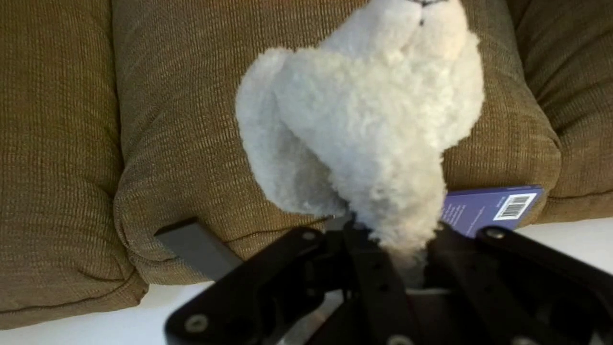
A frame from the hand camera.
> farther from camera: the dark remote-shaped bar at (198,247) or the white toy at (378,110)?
The dark remote-shaped bar
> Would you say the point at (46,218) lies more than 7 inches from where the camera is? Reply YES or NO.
YES
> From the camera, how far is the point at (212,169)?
36.7 centimeters
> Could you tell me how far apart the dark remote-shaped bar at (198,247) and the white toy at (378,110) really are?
31.5 centimeters
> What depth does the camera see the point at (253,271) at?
10.1 centimeters
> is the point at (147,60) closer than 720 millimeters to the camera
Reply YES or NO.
YES
